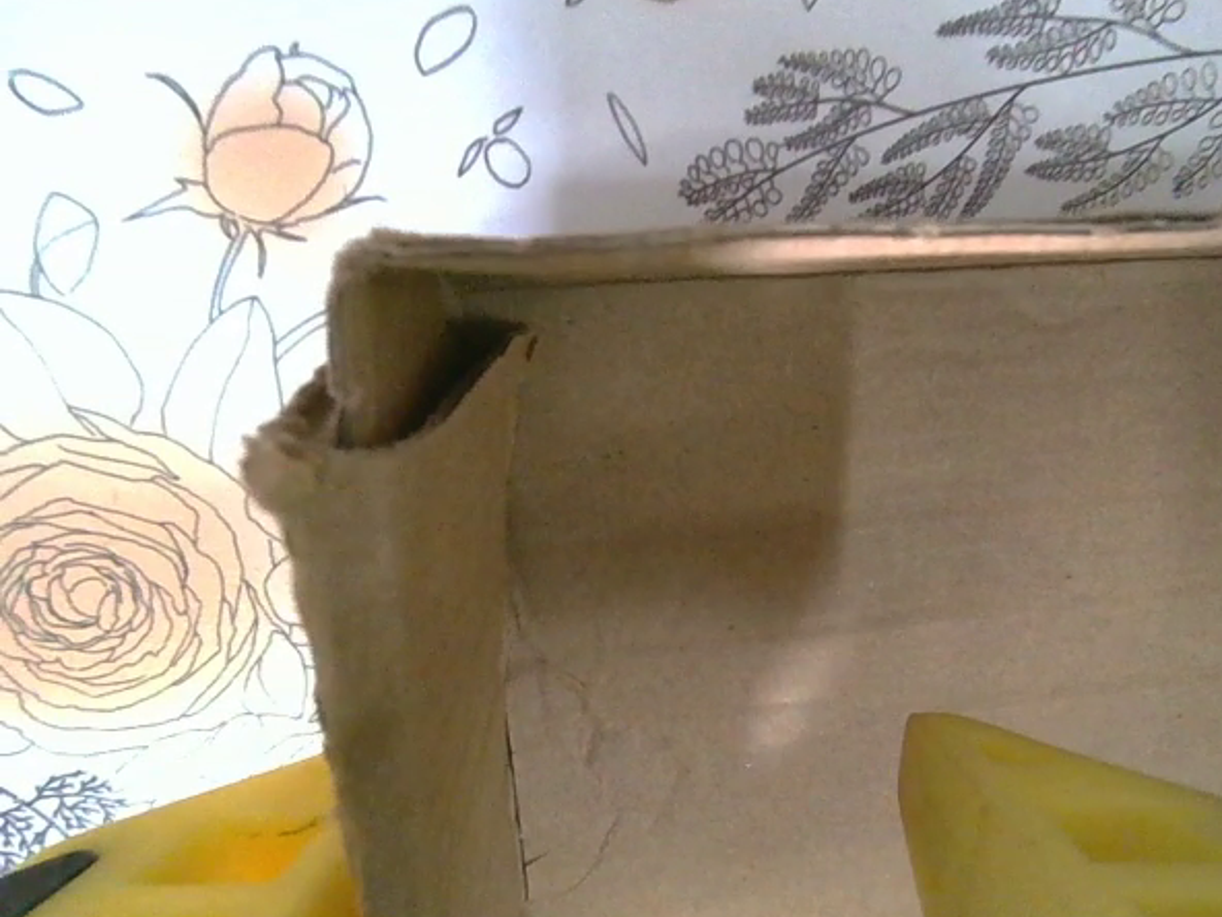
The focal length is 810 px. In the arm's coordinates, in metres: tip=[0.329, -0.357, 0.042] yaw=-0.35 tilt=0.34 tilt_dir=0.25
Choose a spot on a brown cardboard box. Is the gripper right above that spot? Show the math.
Brown cardboard box: pixel (851, 480)
Where the gripper would land: (643, 680)
Offset right in the image ~ 0.029 m
Offset up in the image ~ 0.026 m
Image right, in the arm's axes = (cos(yaw), sin(yaw)) = (cos(-0.35), sin(-0.35)) = (0.939, -0.343)
Image up, in the arm's axes = (-sin(yaw), cos(yaw)) = (0.343, 0.939)
Move = offset right * image right + offset up * image up = 0.029 * (0.939, -0.343) + 0.026 * (0.343, 0.939) = (0.036, 0.014) m
Goal = tip + move = (0.329, -0.357) + (0.036, 0.014) = (0.365, -0.343) m
Distance to move = sqrt(0.036**2 + 0.014**2) = 0.039 m
Lined up (within 0.02 m)? 0.039 >= 0.02, so no
